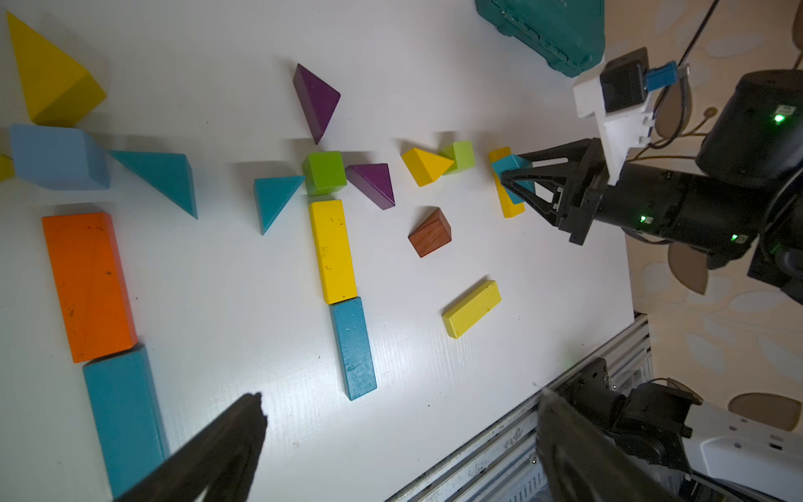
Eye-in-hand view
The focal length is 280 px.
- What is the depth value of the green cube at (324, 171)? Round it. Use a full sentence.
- The green cube at (324, 171) has a depth from the camera of 25 cm.
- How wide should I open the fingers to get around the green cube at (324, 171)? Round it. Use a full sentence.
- The green cube at (324, 171) is approximately 3 cm in width.
